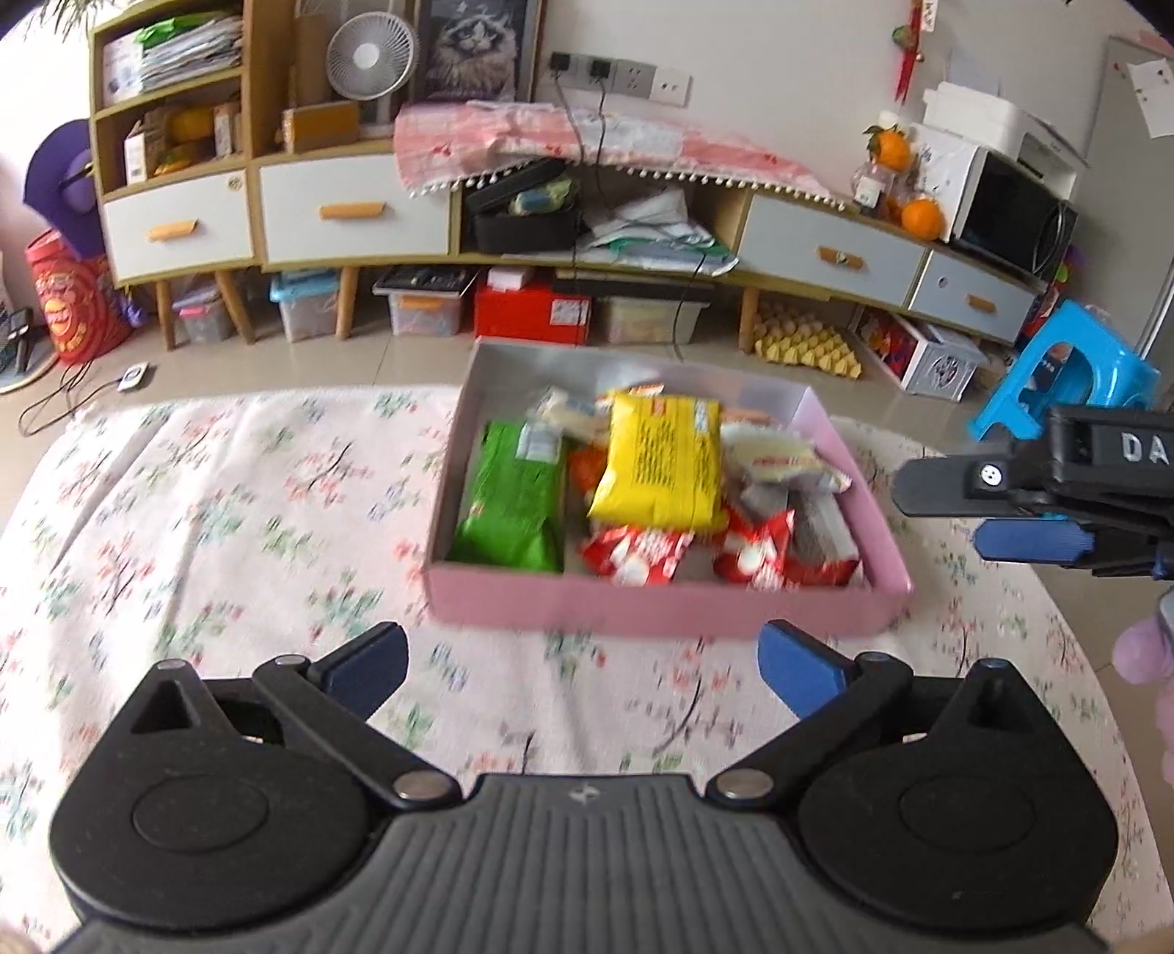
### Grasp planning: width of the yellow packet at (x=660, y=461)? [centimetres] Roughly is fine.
5 centimetres

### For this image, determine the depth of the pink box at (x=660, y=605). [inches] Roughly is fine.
10 inches

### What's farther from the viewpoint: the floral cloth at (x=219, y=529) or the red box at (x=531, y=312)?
The red box

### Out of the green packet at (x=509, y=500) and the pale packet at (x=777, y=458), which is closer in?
The green packet

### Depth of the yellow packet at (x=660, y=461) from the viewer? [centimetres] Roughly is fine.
25 centimetres

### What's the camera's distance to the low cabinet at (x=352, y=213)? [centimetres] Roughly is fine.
81 centimetres

